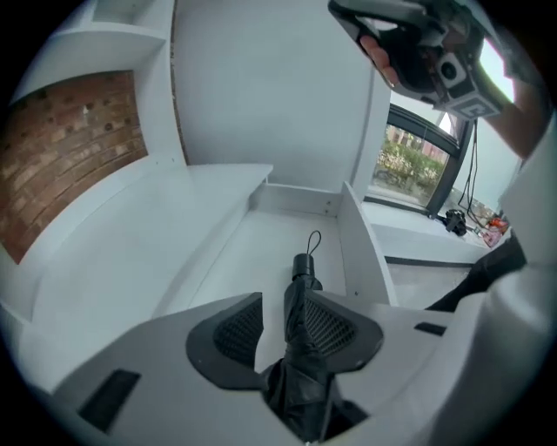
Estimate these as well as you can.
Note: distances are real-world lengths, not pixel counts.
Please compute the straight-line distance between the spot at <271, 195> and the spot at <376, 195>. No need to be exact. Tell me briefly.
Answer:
About 0.95m, straight-line.
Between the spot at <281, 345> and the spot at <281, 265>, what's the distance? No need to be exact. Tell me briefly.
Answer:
0.15m
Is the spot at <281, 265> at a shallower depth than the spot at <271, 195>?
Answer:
yes
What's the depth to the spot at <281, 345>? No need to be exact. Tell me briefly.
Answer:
0.15m or so.
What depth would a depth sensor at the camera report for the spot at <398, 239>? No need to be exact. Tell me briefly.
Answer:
Looks like 0.70m.
